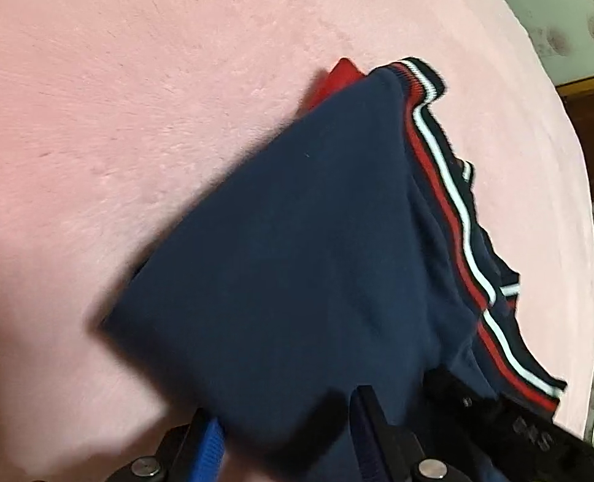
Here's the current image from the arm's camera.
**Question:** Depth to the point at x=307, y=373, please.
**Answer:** roughly 12.7 cm

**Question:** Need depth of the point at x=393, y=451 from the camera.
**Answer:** roughly 8.0 cm

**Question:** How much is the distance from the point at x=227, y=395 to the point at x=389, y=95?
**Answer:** roughly 14.9 cm

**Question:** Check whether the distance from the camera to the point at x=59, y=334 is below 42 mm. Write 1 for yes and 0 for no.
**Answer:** 0

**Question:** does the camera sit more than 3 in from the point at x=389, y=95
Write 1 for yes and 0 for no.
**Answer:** 1

